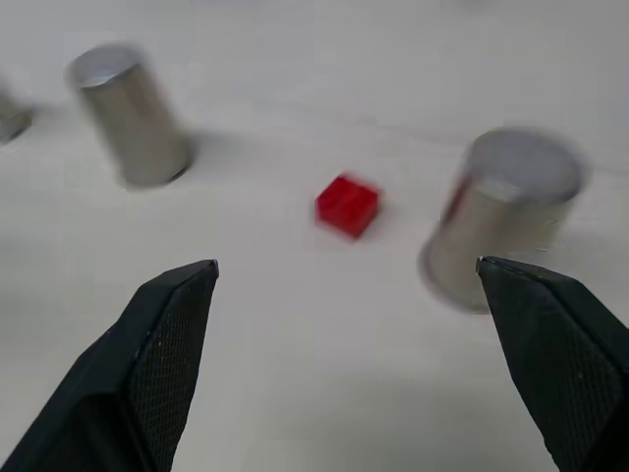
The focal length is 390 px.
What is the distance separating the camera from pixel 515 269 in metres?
0.087

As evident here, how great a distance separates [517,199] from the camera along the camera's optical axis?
0.551ft

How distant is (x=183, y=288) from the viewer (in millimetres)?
78

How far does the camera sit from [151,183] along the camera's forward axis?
29.5 cm

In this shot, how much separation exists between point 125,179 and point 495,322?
28.7 cm

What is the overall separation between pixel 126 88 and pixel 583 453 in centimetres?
27.0

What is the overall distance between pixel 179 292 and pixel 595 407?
7.4 cm

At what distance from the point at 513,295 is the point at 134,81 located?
0.246 m

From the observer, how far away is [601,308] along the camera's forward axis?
69 mm

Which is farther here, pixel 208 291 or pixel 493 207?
pixel 493 207

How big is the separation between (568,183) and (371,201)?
4.24 inches

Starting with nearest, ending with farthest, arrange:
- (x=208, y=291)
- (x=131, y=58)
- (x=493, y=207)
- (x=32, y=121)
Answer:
(x=208, y=291) < (x=493, y=207) < (x=131, y=58) < (x=32, y=121)

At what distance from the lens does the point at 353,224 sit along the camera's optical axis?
0.797 ft

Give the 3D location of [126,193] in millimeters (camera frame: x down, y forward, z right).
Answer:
(-33, 299, -142)

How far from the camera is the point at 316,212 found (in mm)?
260

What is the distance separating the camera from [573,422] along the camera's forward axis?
0.214 ft

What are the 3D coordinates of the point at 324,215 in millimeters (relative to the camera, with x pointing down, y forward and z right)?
(-13, 252, 10)

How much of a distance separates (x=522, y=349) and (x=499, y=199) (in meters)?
0.106

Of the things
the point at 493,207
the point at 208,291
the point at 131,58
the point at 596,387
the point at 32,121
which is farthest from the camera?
the point at 32,121

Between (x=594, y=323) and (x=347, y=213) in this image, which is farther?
(x=347, y=213)

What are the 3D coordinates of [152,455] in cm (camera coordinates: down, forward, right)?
(3.6, 6.3, -2.6)

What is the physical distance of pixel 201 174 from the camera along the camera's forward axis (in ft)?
1.003

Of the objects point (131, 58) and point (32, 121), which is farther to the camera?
point (32, 121)
